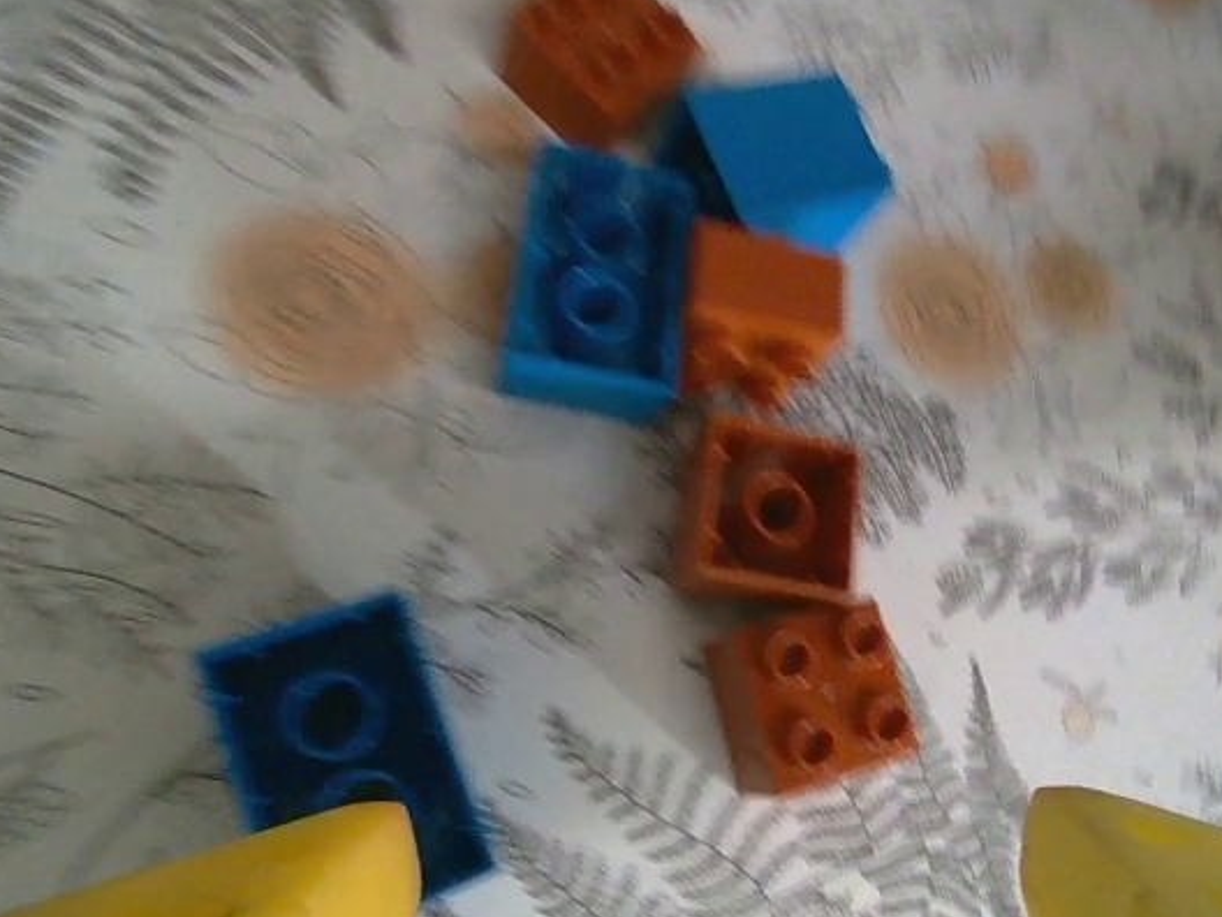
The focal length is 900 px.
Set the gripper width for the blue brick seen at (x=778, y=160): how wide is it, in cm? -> 4.8 cm wide.
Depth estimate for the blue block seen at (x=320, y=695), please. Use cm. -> Depth: 14.1 cm.
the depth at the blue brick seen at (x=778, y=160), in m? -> Around 0.182 m.
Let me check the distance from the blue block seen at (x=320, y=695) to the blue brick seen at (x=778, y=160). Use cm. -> I get 13.2 cm.
